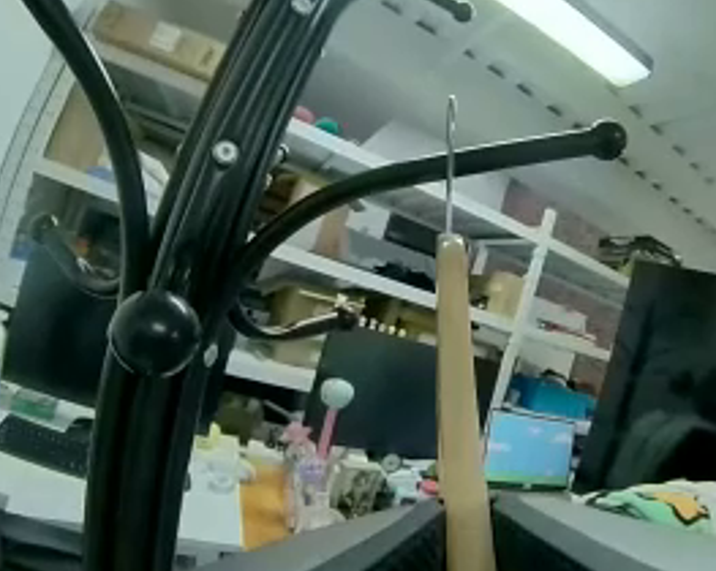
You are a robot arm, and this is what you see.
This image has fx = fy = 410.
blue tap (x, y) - No blue tap in this image.
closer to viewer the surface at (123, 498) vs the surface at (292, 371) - The surface at (123, 498).
